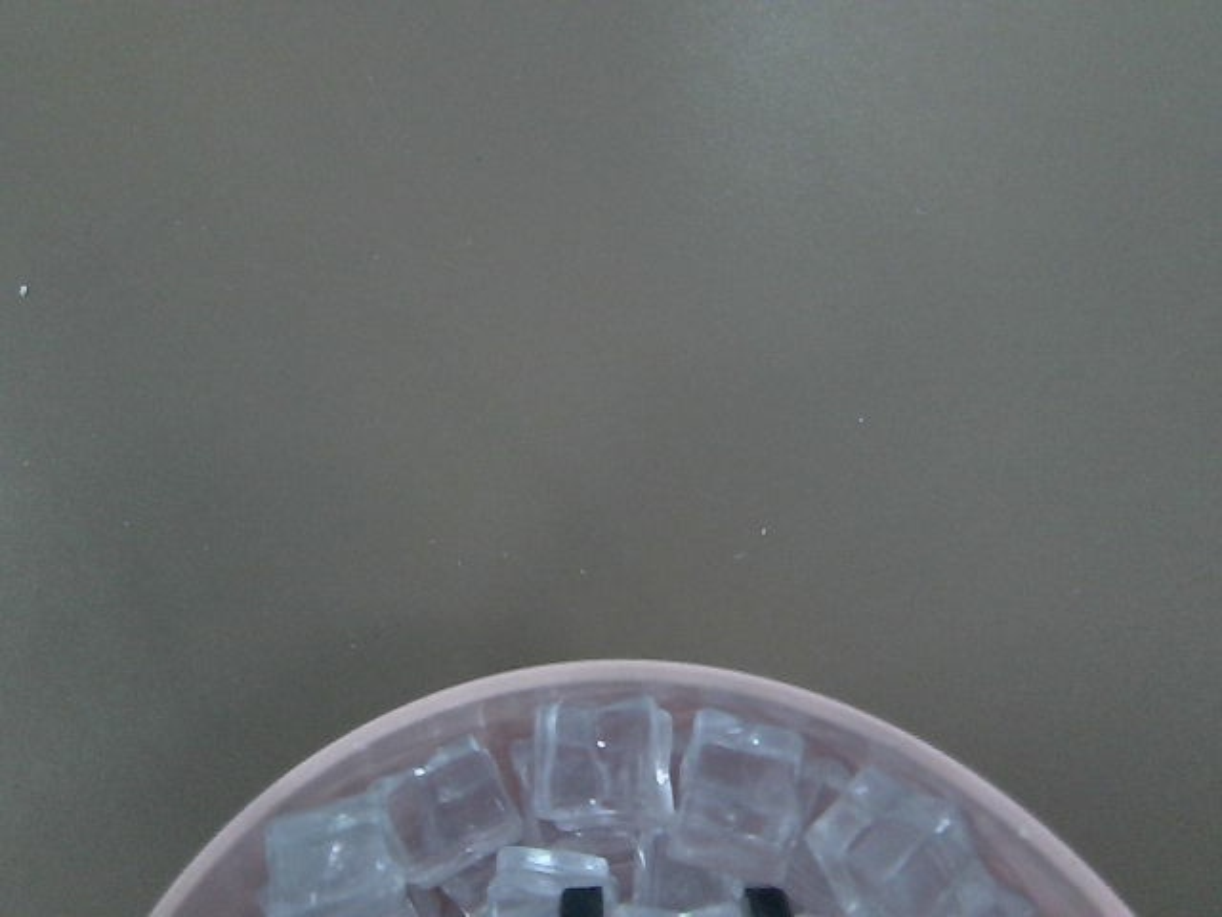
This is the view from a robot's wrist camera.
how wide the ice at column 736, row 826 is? ~2.4cm
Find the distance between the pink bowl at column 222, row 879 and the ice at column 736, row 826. ~9.9cm
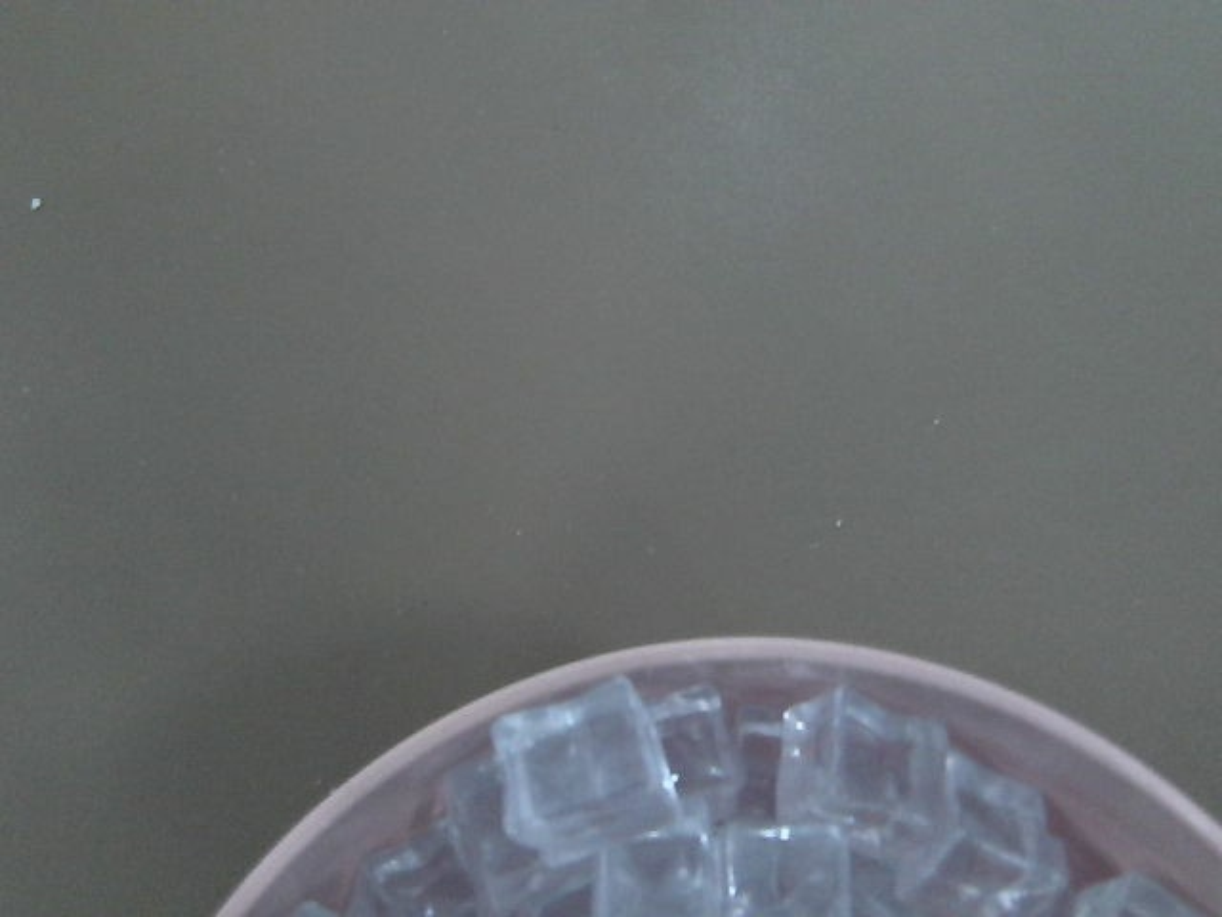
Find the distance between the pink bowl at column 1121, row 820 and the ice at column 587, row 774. ~13.8cm
